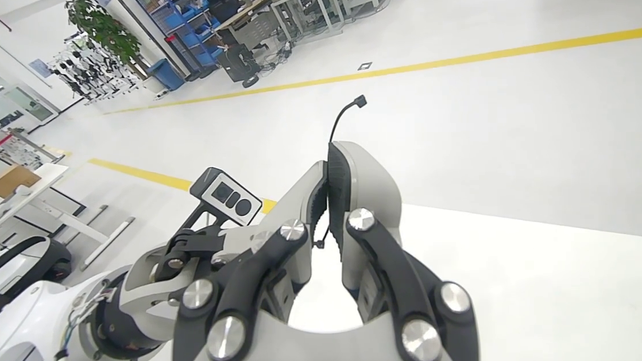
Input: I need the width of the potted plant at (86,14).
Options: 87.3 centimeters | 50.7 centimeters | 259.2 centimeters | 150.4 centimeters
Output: 50.7 centimeters
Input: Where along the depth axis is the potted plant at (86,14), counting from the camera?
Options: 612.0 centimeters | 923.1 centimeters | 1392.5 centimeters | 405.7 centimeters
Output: 405.7 centimeters
